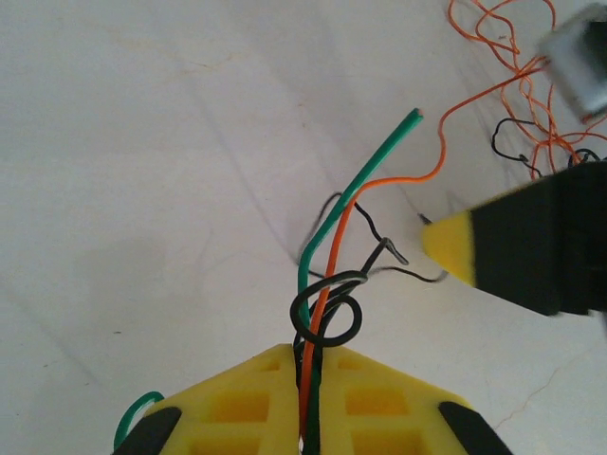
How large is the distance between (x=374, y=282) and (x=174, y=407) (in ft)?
0.515

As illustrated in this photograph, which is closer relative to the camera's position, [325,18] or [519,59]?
[325,18]

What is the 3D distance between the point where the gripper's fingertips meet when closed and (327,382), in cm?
2.1

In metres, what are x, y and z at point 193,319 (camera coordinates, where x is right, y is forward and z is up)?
(-0.049, 0.166, -0.042)

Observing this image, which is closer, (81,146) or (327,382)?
(327,382)

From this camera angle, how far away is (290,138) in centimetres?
19.5

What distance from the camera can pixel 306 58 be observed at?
0.203 m

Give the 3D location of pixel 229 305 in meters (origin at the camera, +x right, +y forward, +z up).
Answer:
(-0.035, 0.174, -0.037)

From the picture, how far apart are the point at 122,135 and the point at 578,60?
19.2 centimetres

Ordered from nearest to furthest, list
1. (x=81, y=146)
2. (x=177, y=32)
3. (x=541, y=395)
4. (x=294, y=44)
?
(x=81, y=146) → (x=177, y=32) → (x=294, y=44) → (x=541, y=395)

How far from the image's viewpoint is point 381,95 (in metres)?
0.223

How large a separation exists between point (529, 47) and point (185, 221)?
296 mm

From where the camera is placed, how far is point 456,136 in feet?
0.810

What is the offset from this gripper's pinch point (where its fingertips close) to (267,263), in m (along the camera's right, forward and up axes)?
(-0.019, 0.090, 0.017)

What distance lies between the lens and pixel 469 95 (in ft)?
0.841

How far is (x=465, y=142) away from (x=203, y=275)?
0.191 meters

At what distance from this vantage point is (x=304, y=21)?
205 millimetres

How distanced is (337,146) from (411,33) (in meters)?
0.100

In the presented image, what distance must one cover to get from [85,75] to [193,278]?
98 mm

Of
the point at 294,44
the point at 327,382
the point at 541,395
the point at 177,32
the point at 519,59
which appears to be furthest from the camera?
the point at 519,59

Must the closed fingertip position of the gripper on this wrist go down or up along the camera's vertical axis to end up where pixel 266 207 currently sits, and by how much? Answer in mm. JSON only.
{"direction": "up", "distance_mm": 45}

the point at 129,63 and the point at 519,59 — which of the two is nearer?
the point at 129,63

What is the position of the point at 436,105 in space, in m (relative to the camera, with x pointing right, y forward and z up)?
(0.086, 0.242, 0.079)

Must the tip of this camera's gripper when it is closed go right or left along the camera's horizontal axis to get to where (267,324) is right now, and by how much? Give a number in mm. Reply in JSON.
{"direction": "left", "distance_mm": 19}

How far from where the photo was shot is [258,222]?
183 mm

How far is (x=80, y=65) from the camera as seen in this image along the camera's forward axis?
6.14 inches

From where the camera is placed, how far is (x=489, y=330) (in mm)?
244
